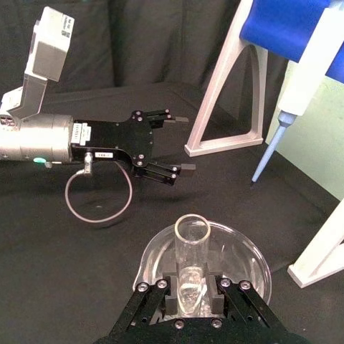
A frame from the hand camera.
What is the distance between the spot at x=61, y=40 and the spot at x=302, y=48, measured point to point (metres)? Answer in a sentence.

distance from the spot at x=61, y=40 to the spot at x=302, y=48 is roughly 0.268 meters

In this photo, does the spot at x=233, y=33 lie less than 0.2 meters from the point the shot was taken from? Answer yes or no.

no

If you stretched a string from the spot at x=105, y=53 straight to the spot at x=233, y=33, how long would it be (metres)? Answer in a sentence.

The estimated distance from the spot at x=233, y=33 to the spot at x=105, y=53 is 0.387 meters.

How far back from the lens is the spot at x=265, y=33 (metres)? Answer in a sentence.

In camera coordinates, the spot at x=265, y=33 has a depth of 0.378 meters.

